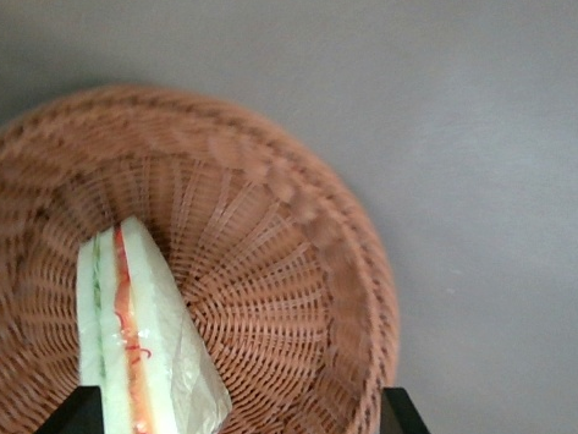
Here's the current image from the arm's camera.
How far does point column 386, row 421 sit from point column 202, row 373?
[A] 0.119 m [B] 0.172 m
[B]
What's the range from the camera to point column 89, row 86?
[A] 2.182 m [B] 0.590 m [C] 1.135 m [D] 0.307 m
[D]
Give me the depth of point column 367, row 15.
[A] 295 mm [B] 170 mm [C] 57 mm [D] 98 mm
[A]
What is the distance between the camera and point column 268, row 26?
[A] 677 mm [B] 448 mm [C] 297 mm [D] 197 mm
[C]
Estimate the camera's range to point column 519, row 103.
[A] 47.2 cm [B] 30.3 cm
[B]
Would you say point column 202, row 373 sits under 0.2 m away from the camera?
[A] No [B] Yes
[A]
